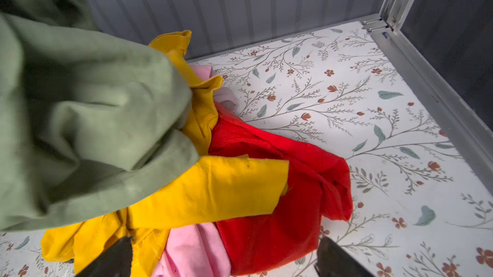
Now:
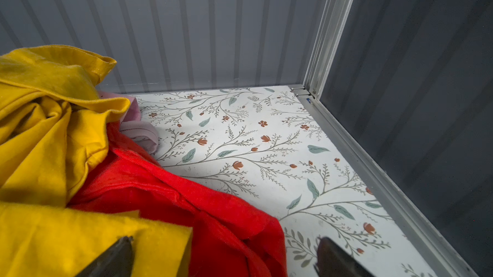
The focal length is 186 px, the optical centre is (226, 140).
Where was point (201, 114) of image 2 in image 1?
[266, 70]
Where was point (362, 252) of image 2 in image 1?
[422, 184]
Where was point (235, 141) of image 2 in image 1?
[301, 94]
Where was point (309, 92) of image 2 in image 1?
[387, 23]
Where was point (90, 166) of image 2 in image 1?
[210, 128]
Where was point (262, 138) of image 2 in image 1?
[329, 88]
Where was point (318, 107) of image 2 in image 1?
[396, 41]
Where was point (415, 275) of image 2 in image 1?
[473, 201]
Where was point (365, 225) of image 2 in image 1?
[430, 163]
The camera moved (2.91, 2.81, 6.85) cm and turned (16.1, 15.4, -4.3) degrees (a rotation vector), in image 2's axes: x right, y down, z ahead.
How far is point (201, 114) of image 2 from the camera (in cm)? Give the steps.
Same point in image 1: (266, 70)
Lens distortion: small
With the camera's turn undone = (266, 70) rotated by (-16.1, -15.4, 4.3) degrees = (217, 127)
Shift in x = 217 - 201 = 16 px
Pixels from centre = 217 - 226 = -9 px
Depth = (focal length * move right - pixels from centre * move ahead) / shift = (186 * 2.91 - (-9) * 6.85) / 16 = (541.26 - (-61.65)) / 16 = 602.91 / 16 = 37.7 cm
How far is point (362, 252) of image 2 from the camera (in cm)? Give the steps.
Same point in image 1: (422, 184)
Lens distortion: small, but non-square pixels can throw off triangulation
Estimated depth ≈ 18.8 cm
